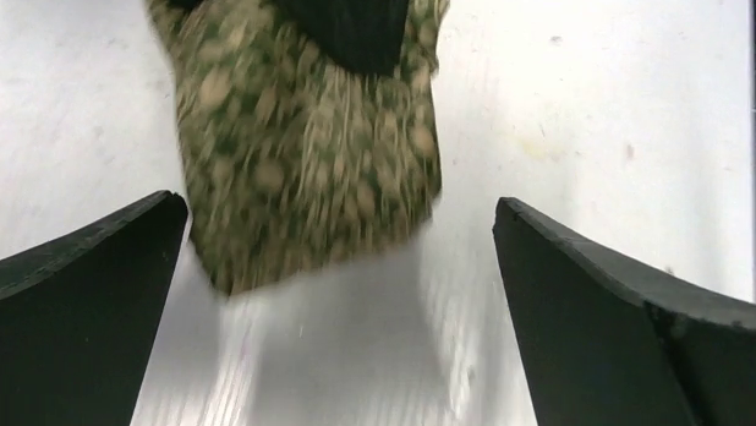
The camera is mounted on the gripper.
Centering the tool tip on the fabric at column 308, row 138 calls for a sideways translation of 0.4 centimetres to the left.
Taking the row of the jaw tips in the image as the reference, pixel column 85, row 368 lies below it.
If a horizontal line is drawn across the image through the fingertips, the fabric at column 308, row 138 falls above it.
